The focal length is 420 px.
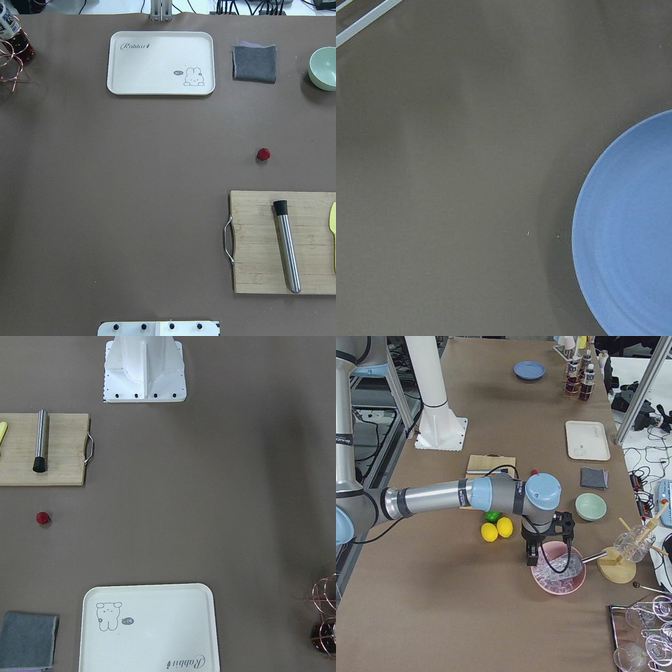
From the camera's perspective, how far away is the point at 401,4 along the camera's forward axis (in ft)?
1.323

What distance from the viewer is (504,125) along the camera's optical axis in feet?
1.269

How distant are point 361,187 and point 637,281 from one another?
0.261 metres

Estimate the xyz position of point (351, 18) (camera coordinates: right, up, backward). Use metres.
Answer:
(-0.146, 0.144, -0.404)

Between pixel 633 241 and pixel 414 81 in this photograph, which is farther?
pixel 414 81

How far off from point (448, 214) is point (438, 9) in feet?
0.637

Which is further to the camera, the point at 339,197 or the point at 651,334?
the point at 339,197

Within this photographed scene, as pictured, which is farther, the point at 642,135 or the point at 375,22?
the point at 375,22

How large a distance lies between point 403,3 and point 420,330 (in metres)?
0.304

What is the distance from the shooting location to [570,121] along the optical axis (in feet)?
1.257

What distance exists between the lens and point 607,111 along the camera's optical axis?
382mm

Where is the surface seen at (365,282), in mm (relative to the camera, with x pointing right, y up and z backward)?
(-125, -104, -385)

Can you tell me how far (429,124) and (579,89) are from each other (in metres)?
0.142

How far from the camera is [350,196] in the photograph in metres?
0.392

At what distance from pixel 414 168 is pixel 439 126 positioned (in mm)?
45

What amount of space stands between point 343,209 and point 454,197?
0.104 metres

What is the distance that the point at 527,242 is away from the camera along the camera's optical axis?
0.378m

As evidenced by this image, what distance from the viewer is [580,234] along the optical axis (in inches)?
14.28

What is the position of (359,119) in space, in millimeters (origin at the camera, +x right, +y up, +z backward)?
(-136, 45, -397)

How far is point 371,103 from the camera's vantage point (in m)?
0.398

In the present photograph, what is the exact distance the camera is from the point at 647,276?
1.196 feet
